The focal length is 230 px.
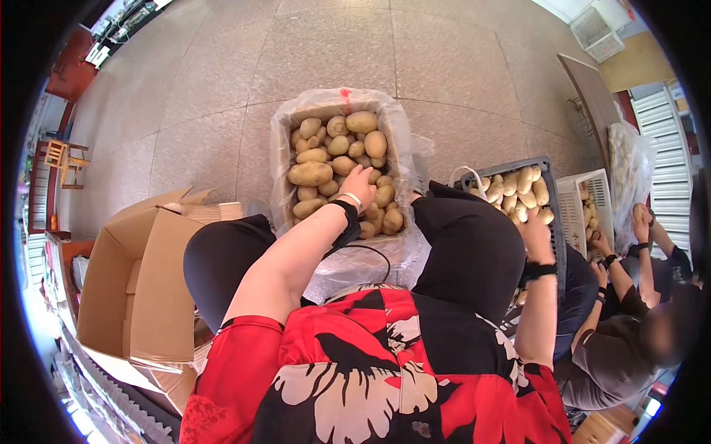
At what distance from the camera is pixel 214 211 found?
569 millimetres

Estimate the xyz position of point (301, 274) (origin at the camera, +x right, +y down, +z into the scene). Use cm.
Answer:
(-8.6, 6.9, 31.9)

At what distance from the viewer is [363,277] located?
0.660m

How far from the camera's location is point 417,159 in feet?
2.394

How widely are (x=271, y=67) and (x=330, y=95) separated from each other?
0.460 meters

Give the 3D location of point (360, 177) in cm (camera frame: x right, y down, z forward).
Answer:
(0.1, -11.1, 50.8)

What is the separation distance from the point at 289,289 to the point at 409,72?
0.885m

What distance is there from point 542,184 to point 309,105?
0.717 m

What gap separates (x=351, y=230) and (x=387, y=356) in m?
0.305

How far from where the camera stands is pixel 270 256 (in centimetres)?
28.9

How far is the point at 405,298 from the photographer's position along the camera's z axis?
10.94 inches

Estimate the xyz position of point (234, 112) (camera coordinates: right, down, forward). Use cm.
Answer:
(-51.8, -47.1, 74.6)

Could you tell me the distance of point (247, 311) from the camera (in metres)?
0.217

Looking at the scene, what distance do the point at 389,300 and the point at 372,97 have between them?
0.527 meters

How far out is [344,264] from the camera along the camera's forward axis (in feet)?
2.078

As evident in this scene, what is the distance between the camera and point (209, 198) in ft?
2.486

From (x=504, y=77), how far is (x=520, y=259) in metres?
0.989

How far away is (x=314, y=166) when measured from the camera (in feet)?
1.872
